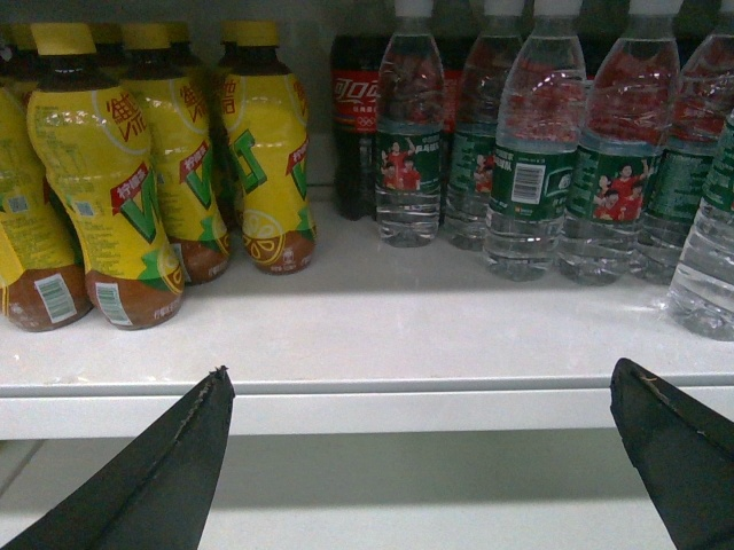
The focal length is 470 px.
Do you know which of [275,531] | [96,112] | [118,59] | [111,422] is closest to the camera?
[96,112]

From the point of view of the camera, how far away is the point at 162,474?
7.2 centimetres

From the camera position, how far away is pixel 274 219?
38.7 centimetres

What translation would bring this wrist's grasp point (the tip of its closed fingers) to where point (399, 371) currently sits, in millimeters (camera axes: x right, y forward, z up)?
(6, 213, -34)

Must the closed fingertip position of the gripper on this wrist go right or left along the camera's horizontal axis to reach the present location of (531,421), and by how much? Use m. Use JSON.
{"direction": "right", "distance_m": 0.095}

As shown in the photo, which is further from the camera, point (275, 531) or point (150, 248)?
point (275, 531)

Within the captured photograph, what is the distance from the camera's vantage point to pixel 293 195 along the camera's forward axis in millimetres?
385

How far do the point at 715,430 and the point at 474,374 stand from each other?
0.779 ft

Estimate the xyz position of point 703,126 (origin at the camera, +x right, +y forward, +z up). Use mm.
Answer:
(241, 340, 121)

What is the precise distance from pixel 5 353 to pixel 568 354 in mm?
397

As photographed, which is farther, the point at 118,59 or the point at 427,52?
the point at 427,52

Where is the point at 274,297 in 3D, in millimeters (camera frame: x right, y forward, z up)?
(-87, 390, -7)

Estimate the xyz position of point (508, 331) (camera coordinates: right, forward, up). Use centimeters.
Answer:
(9.9, 35.2, -3.3)

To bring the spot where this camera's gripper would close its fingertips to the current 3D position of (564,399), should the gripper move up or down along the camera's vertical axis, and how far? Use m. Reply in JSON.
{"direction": "down", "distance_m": 0.051}

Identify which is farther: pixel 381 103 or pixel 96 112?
pixel 381 103

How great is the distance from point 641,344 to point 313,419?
0.242 metres

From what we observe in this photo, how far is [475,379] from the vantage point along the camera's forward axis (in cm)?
30.7

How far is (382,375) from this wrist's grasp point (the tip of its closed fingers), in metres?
0.212

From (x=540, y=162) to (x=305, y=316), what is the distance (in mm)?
219

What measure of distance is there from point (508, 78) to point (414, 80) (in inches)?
3.20

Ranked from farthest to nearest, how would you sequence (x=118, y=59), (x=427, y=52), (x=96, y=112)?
(x=427, y=52)
(x=118, y=59)
(x=96, y=112)

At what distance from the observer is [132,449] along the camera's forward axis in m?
0.075

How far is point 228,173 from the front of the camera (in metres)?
0.405

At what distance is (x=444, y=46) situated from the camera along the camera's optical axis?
41.0 centimetres

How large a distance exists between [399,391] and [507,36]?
296 millimetres

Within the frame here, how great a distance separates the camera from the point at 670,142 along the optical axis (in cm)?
35.6

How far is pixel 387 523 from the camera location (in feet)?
1.541
